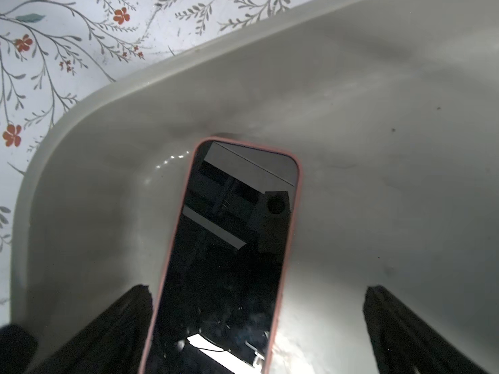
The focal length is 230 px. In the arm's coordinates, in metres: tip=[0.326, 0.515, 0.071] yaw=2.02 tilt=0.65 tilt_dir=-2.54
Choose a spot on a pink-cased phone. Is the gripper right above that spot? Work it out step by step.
Pink-cased phone: at (262, 148)
Going straight down, the gripper lands at: (272, 272)
Gap right in the picture ≈ -0.007 m
Gap up in the picture ≈ 0.073 m
Picture right, in the arm's axes = (cos(yaw), sin(yaw)) = (cos(2.02), sin(2.02)) = (-0.434, 0.901)
Picture up, in the arm's axes = (-sin(yaw), cos(yaw)) = (-0.901, -0.434)
Move = gap right × picture right + gap up × picture up = -0.007 × (-0.434, 0.901) + 0.073 × (-0.901, -0.434) = (-0.063, -0.038) m
New position = tip + move = (0.326, 0.515) + (-0.063, -0.038) = (0.263, 0.477) m
Length of the move = √((-0.063)² + (-0.038)²) = 0.074 m
Lined up (within 0.02 m)? 0.074 ≥ 0.02, so no
